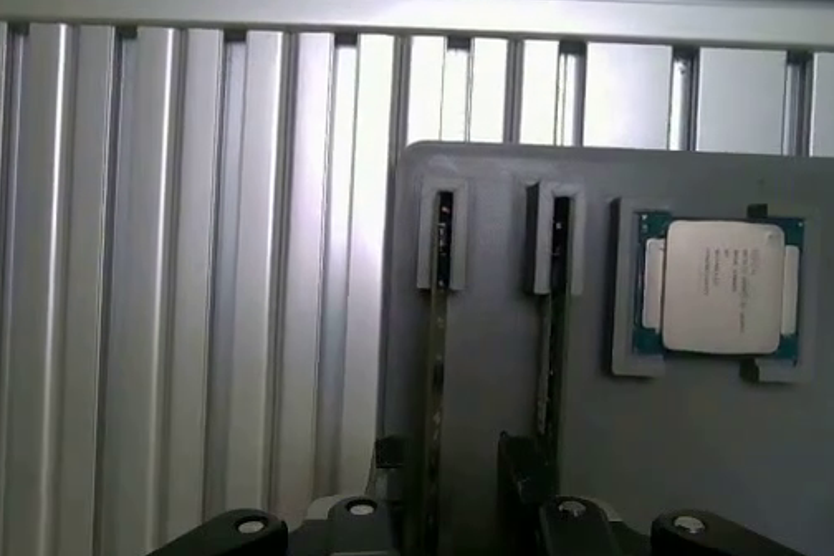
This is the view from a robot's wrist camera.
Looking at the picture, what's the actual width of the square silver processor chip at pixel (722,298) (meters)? ~0.038m.
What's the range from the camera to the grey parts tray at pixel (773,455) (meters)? ~0.218m.
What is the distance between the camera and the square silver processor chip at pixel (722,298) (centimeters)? ~20.5cm.
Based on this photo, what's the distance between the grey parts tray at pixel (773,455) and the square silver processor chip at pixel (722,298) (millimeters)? ~61mm.
